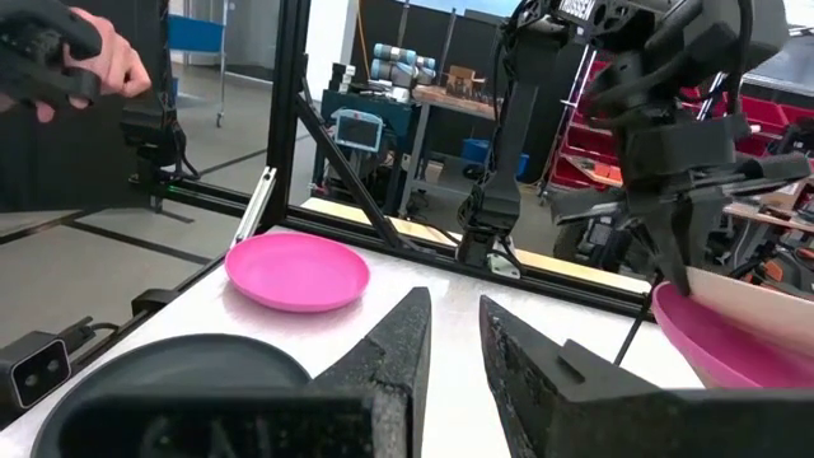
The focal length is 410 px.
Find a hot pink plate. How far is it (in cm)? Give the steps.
Pixel: (295, 271)
Endpoints: (225, 262), (367, 282)
Size in the image = sqrt((367 - 225)^2 + (282 - 262)^2) = 143 px
Actual size: about 18.8 cm
Depth = focal length * actual size / size in the image = 410 * 18.8 / 143 = 53.9 cm
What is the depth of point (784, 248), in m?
2.826
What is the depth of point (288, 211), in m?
0.743
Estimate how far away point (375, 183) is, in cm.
298.3
